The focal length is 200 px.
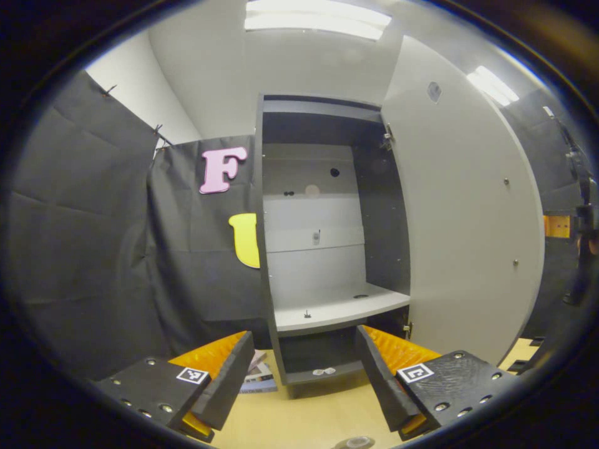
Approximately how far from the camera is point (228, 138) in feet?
3.91

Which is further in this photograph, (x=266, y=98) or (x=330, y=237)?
(x=330, y=237)

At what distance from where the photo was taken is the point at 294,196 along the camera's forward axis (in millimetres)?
728

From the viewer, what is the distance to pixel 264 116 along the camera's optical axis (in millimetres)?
494

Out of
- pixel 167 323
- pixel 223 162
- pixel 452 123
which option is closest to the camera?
pixel 452 123

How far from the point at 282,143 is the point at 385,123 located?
0.42 m

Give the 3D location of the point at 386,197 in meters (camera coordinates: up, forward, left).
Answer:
(0.098, 0.583, -0.275)

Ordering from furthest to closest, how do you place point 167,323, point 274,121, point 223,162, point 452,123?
point 223,162, point 167,323, point 274,121, point 452,123

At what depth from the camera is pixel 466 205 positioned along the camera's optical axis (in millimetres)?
292

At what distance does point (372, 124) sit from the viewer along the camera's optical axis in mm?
563

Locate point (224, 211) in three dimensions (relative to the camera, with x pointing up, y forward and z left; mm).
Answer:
(80, 1041, 410)

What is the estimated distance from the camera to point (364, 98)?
213.0 cm

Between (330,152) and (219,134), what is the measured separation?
10.100ft

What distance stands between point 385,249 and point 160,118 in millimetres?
2564

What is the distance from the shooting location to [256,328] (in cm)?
86.8

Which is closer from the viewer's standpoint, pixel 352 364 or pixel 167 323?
pixel 352 364

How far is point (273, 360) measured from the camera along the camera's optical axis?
620 mm

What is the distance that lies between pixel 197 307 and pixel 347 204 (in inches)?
36.36

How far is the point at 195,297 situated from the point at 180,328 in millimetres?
253

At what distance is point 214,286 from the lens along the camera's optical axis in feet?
2.95

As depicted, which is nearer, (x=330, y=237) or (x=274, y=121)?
(x=274, y=121)

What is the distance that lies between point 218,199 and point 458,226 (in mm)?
1092

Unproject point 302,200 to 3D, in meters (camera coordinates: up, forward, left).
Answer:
(0.101, 0.732, -0.013)
